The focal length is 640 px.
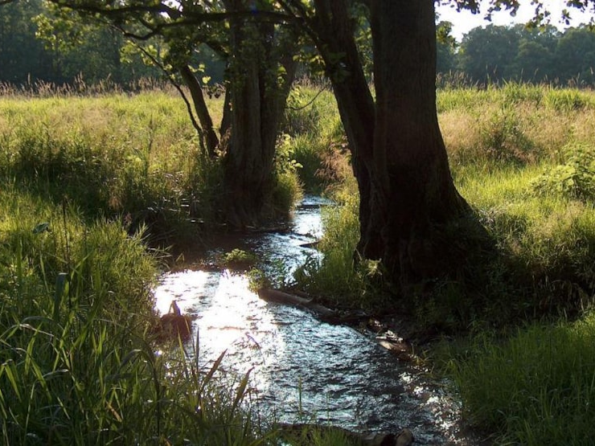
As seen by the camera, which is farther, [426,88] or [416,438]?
[426,88]

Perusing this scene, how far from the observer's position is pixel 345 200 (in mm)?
9861

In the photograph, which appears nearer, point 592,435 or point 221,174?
point 592,435

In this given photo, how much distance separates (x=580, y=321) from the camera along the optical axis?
471 cm

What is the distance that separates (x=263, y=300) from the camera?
668cm

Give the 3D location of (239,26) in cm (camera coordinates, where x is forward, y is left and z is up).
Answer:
(823, 74, 251)

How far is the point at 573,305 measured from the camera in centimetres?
555

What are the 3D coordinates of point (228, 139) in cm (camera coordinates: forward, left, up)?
(1055, 112, 137)

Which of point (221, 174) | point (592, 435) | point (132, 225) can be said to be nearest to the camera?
point (592, 435)

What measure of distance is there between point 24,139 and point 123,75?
38088 mm

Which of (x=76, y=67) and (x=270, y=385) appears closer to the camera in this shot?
(x=270, y=385)

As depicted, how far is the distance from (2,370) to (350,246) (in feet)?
17.7

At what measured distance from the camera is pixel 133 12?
6822mm

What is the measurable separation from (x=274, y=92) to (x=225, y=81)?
2.13 feet

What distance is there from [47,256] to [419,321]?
10.9 feet

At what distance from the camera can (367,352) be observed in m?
5.41

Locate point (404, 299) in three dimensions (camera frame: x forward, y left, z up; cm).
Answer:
(629, -105, -75)

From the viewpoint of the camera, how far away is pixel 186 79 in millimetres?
10662

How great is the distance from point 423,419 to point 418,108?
310cm

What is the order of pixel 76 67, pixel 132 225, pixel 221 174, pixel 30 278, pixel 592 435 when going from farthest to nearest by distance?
pixel 76 67
pixel 221 174
pixel 132 225
pixel 30 278
pixel 592 435

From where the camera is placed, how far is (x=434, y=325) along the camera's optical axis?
5.74 m

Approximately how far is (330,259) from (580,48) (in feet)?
228

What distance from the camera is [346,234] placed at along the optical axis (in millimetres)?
8286
